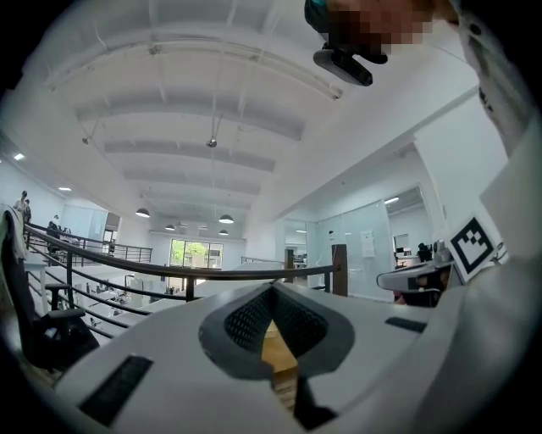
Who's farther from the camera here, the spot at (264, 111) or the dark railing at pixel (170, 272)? spot at (264, 111)
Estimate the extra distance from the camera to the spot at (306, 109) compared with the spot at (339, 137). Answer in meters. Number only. 0.52
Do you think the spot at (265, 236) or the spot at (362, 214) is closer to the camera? spot at (362, 214)
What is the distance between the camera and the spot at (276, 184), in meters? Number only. 3.81
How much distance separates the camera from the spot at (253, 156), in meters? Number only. 3.75
